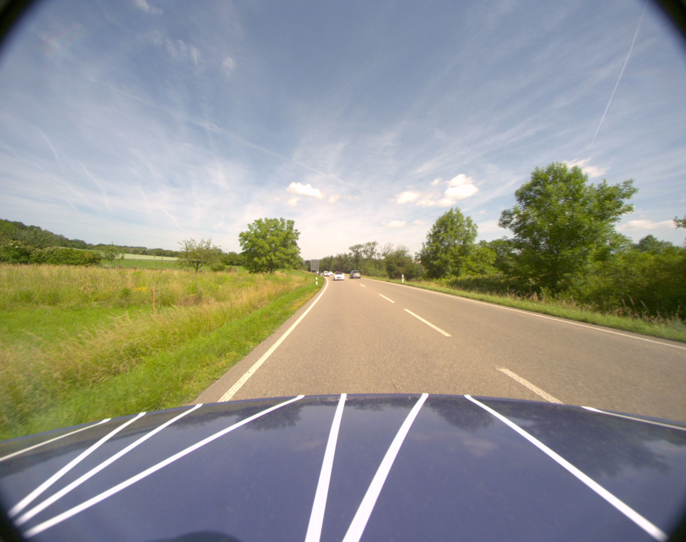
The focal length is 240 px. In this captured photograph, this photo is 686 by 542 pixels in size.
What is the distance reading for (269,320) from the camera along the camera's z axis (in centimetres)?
893

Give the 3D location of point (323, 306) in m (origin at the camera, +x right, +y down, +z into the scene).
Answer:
(-1.01, 1.59, 11.87)

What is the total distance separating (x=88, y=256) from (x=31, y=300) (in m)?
32.3

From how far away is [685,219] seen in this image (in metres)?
8.18

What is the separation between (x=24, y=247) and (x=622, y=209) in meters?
63.1

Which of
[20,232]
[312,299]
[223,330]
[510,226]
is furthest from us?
[20,232]

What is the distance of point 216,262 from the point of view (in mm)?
35959

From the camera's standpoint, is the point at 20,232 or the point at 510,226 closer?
the point at 510,226

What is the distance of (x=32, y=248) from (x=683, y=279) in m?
58.4

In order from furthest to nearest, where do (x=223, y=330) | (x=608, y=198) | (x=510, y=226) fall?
(x=510, y=226) → (x=608, y=198) → (x=223, y=330)

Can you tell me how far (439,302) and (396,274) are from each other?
29840 millimetres

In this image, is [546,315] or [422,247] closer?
[546,315]

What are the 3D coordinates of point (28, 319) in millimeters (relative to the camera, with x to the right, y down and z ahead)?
(-12332, 1779, 9407)

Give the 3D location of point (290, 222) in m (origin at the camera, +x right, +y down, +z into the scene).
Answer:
(-8.68, -8.28, 38.86)

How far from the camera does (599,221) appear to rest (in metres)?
16.7

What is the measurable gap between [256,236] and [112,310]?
2601 centimetres

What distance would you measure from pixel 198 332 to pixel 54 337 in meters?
5.32

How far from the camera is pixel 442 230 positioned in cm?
3542

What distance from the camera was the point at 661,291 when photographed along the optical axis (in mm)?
8914

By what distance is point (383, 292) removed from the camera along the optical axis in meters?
18.0

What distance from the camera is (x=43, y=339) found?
7503 millimetres

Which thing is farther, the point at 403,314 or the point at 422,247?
the point at 422,247

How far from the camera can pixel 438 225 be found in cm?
3534
